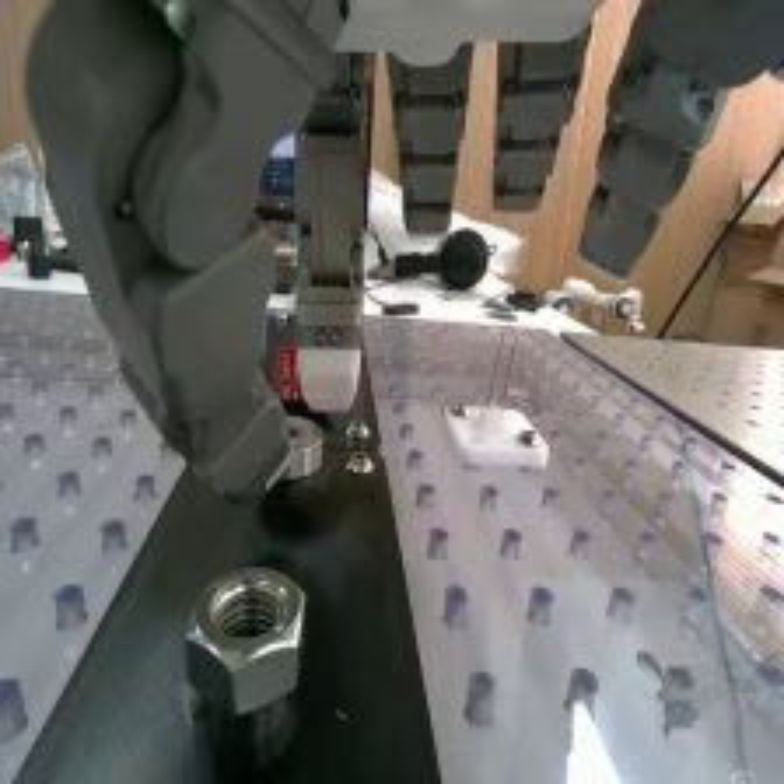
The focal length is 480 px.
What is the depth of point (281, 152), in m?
0.96
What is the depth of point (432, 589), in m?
0.13
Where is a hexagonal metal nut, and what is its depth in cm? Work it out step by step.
Pixel: (243, 642)
Endpoints: (186, 634), (298, 645)
Span in the image = √((298 − 186)² + (645 − 634)²) = 113 px
Actual span ≈ 1.8 cm
Depth = focal length × actual span / span in the image = 480 × 1.8 / 113 = 7.6 cm
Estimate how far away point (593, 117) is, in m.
2.49
